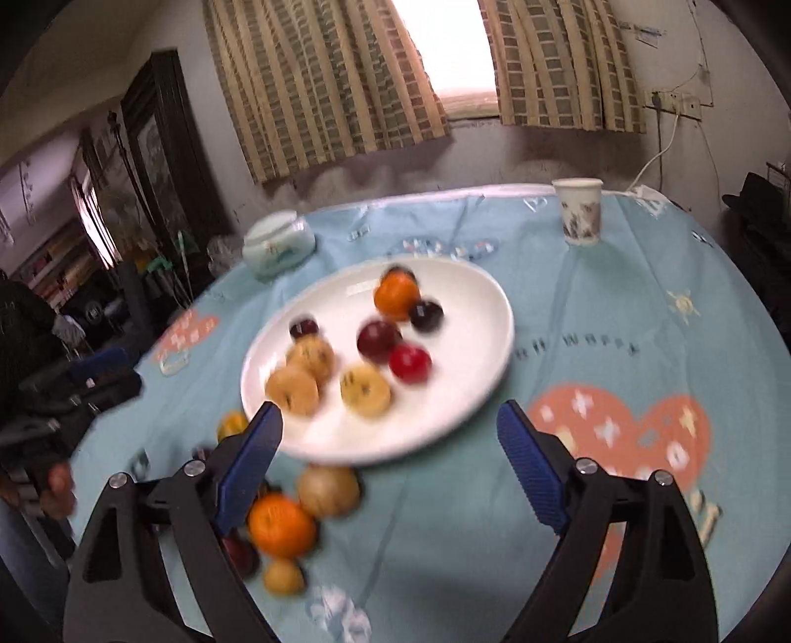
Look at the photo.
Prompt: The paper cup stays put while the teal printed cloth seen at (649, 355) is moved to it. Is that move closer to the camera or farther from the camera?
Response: farther

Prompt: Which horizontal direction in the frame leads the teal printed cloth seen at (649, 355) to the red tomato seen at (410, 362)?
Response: left

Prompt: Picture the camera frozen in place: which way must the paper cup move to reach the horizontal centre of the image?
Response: left

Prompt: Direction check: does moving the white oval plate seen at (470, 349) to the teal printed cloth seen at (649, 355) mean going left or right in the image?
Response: right

